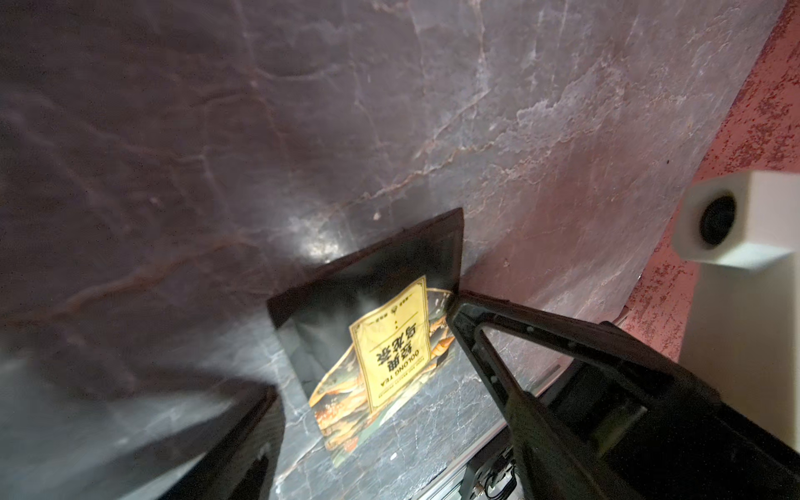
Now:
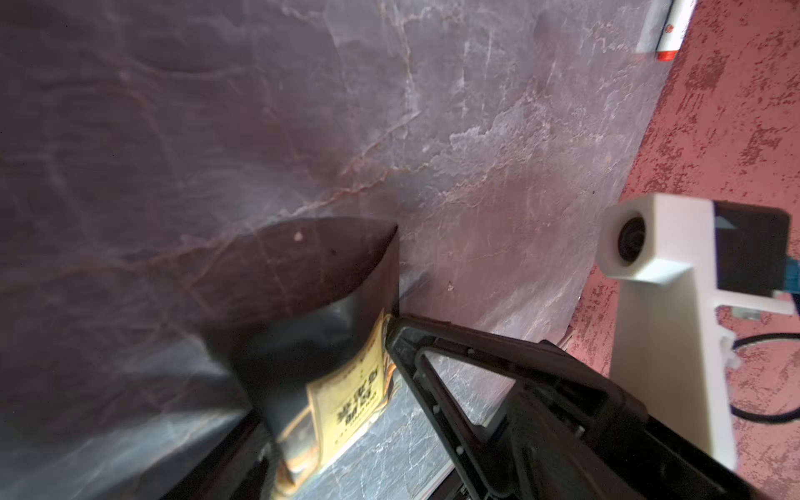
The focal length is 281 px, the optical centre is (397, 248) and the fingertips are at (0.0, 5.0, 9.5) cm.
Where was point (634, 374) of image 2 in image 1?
[709, 361]
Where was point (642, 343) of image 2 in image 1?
[720, 330]
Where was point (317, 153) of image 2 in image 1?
[396, 139]
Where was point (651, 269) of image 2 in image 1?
[740, 254]
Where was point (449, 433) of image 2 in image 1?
[504, 400]
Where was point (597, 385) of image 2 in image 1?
[664, 369]
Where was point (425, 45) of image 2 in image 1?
[499, 21]
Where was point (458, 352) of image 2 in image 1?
[517, 329]
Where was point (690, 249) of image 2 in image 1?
[790, 233]
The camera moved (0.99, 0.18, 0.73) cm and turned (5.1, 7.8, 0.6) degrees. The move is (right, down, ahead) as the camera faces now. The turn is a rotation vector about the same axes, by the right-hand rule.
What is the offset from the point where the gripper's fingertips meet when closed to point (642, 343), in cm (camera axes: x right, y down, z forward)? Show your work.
Same point in image 1: (720, 330)
Lens distortion: small
Corrected for the turn = (720, 330) rotated by (-5.1, -7.8, -0.6) degrees = (651, 342)
Disparity in x = 651 − 642 = 9 px, too small to triangulate
Depth ≈ 11.7 cm
Right of the camera ≈ 10.2 cm
Down from the camera ≈ 3.7 cm
From the fingertips = (right, down, depth) − fingertips = (10.2, 3.7, 11.7) − (0.0, 5.0, 9.5) = (10.2, -1.3, 2.2) cm
Would closing now pinch that exact spot? no
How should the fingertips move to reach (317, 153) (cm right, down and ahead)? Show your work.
Same point in image 1: (396, 139)
Lens distortion: small
Corrected for the turn = (396, 139) rotated by (-5.1, -7.8, -0.6) degrees = (357, 166)
Disparity in x = 357 − 317 = 40 px
Pixels from centre = 357 − 397 = -40 px
Depth = (focal length × move right − pixels from centre × move ahead) / disparity = (281 × 0.99 − (-40) × 0.73) / 40 = (278.19 − (-29.2)) / 40 = 307.39 / 40 = 7.7 cm
Right of the camera ≈ -2.2 cm
Down from the camera ≈ -2.4 cm
From the fingertips = (right, down, depth) − fingertips = (-2.2, -2.4, 7.7) − (0.0, 5.0, 9.5) = (-2.2, -7.4, -1.8) cm
Would closing now pinch that exact spot? no
